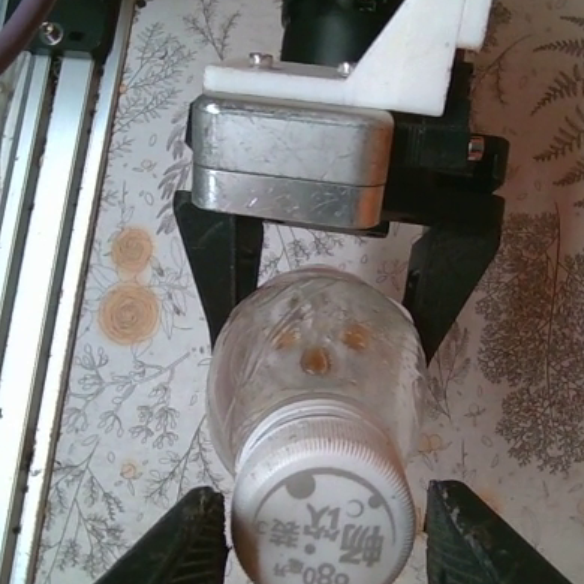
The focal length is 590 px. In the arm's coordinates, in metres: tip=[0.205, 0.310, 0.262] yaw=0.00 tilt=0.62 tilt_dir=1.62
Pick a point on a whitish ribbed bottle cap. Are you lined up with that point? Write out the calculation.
Whitish ribbed bottle cap: at (318, 527)
Spot straight below the gripper: (325, 510)
Offset right in the image ≈ -0.001 m
Offset up in the image ≈ -0.001 m
Image right, in the arm's axes = (cos(yaw), sin(yaw)) = (cos(0.00), sin(0.00)) = (1.000, 0.000)
Image up, in the arm's axes = (-sin(yaw), cos(yaw)) = (0.000, 1.000)
Move = offset right × image right + offset up × image up = -0.001 × (1.000, 0.000) + (-0.001) × (0.000, 1.000) = (-0.001, -0.001) m
New position = tip + move = (0.205, 0.310) + (-0.001, -0.001) = (0.204, 0.309) m
Distance to move = √((-0.001)² + (-0.001)²) = 0.001 m
Lined up (within 0.02 m)? 0.001 < 0.02, so yes
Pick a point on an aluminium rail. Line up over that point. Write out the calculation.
Aluminium rail: at (6, 250)
Spot straight below the gripper: (325, 510)
Offset right in the image ≈ -0.211 m
Offset up in the image ≈ 0.117 m
Image right, in the arm's axes = (cos(yaw), sin(yaw)) = (cos(0.00), sin(0.00)) = (1.000, 0.000)
Image up, in the arm's axes = (-sin(yaw), cos(yaw)) = (0.000, 1.000)
Move = offset right × image right + offset up × image up = -0.211 × (1.000, 0.000) + 0.117 × (0.000, 1.000) = (-0.211, 0.117) m
New position = tip + move = (0.205, 0.310) + (-0.211, 0.117) = (-0.006, 0.427) m
Distance to move = √((-0.211)² + 0.117²) = 0.241 m
Already lined up (within 0.02 m)? 0.241 ≥ 0.02, so no
